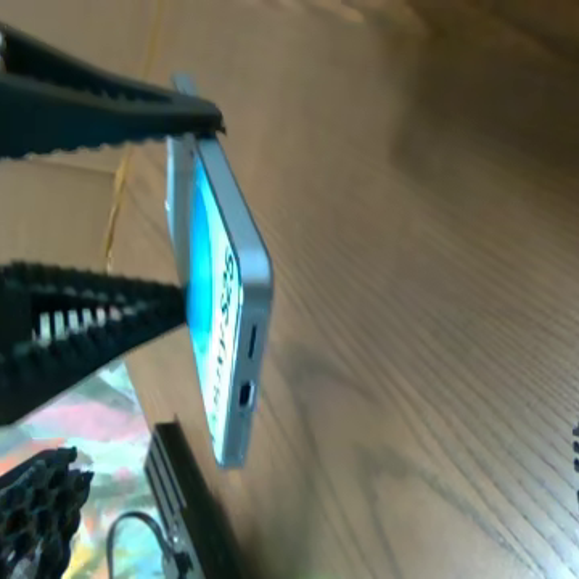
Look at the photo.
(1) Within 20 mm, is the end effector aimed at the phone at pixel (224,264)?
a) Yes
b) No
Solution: b
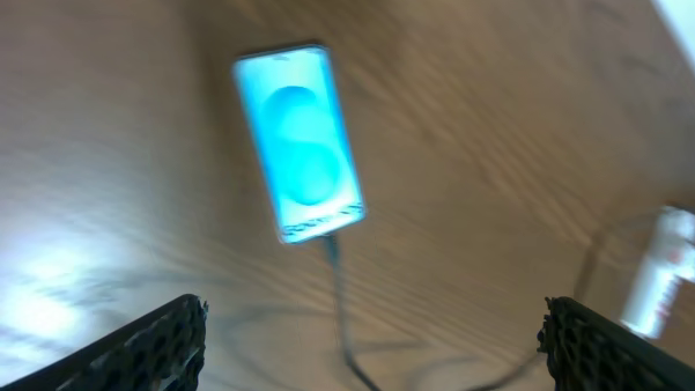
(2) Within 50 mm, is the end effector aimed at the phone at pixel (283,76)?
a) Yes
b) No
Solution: b
